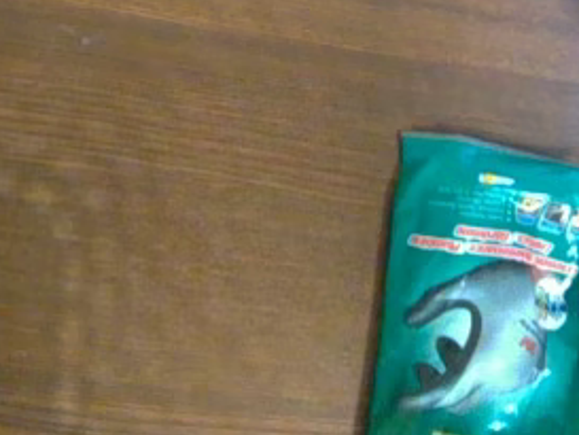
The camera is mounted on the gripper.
<question>camera to pixel <168, 162> distance pls
Answer in a sentence.</question>
<answer>Seen from the camera, pixel <168, 162> lies at a depth of 44.0 cm.</answer>
<question>If you stretched a string from pixel <168, 162> straight to pixel <418, 81>, how long would it be? Answer in a sentence.</question>
<answer>Measured in 3D, the distance from pixel <168, 162> to pixel <418, 81> is 17.8 cm.</answer>
<question>Pixel <291, 26> — depth? Answer in a sentence.</question>
<answer>The range from the camera to pixel <291, 26> is 46.4 cm.</answer>
<question>Determine whether pixel <20, 306> is positioned at a distance of less than 27 cm from the camera. True or false?</question>
<answer>False.</answer>
<question>Range to pixel <575, 404>? Answer in a sentence.</question>
<answer>In this image, the depth of pixel <575, 404> is roughly 43.8 cm.</answer>
<question>What's the camera depth reading for pixel <452, 293>? Answer in a sentence.</question>
<answer>Pixel <452, 293> sits 43.9 cm from the camera.</answer>
<question>Say how far pixel <20, 306> is from pixel <575, 404>. Answer in a sentence.</question>
<answer>The actual distance between pixel <20, 306> and pixel <575, 404> is close to 34.7 cm.</answer>
<question>Q: distance between pixel <452, 293> and pixel <293, 380>? Answer in a sentence.</question>
<answer>Going straight from pixel <452, 293> to pixel <293, 380> covers 11.3 cm.</answer>
